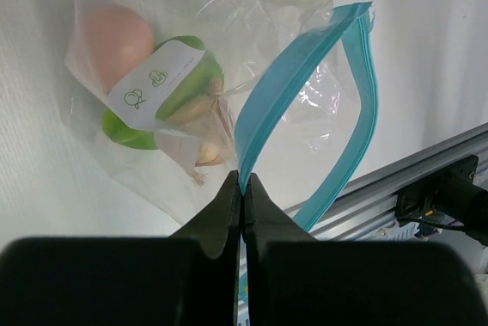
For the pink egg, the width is five centimetres.
